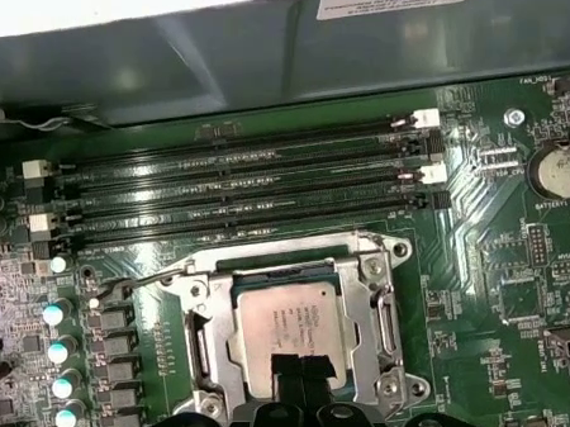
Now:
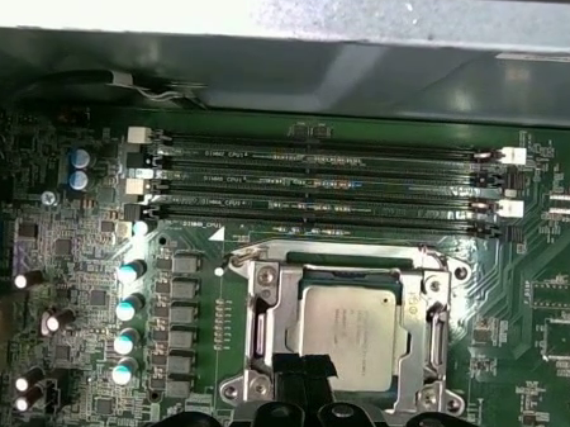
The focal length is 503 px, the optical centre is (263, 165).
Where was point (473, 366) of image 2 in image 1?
[431, 345]
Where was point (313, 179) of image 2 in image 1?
[229, 180]
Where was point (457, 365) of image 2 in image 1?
[415, 347]
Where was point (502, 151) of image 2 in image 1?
[414, 115]
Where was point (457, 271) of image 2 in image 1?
[397, 249]
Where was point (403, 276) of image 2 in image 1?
[338, 265]
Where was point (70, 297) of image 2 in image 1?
[2, 348]
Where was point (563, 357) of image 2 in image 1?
[523, 318]
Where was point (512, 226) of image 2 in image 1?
[437, 192]
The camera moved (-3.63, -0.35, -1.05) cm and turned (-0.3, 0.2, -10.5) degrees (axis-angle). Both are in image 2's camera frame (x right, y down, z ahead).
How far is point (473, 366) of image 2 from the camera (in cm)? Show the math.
Same point in image 1: (431, 345)
Lens distortion: small
Without the rotation = (431, 345) rotated by (0.3, -0.2, 10.5) degrees = (393, 369)
Parallax in x = 393 - 473 = -80 px
Pixels from centre = 393 - 263 = 130 px
Depth = (focal length * move right - pixels from centre * move ahead) / parallax = (503 * (-3.63) - 130 * (-1.05)) / (-80) = (-1825.89 - (-136.5)) / (-80) = -1689.39 / (-80) = 21.1 cm
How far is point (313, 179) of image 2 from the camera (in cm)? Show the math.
Same point in image 1: (229, 180)
Lens distortion: small
Without the rotation = (229, 180) rotated by (0.3, -0.2, 10.5) degrees = (225, 171)
Parallax in x = 225 - 313 = -88 px
Pixels from centre = 225 - 263 = -38 px
Depth = (focal length * move right - pixels from centre * move ahead) / parallax = (503 * (-3.63) - (-38) * (-1.05)) / (-88) = (-1825.89 - 39.9) / (-88) = -1865.79 / (-88) = 21.2 cm
